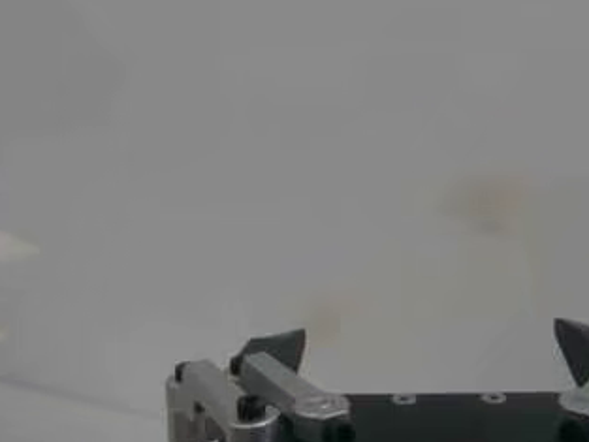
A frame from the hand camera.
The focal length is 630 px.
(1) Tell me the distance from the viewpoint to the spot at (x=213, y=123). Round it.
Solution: Estimated at 29 inches.
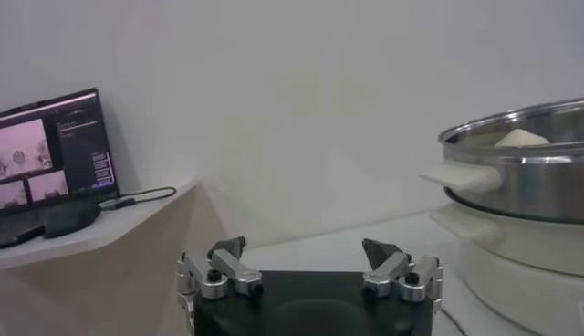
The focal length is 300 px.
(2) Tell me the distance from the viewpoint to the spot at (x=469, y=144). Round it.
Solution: Estimated at 18 inches.
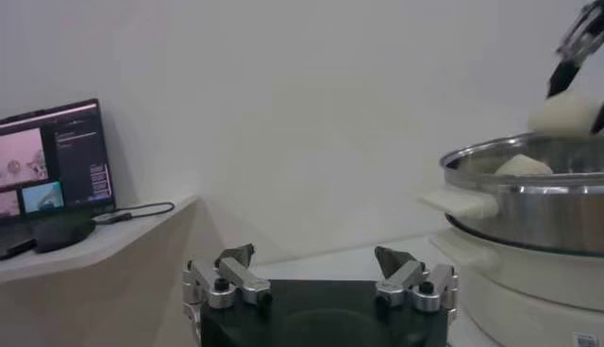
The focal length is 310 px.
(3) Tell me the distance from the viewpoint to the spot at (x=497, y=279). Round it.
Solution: Estimated at 13 inches.
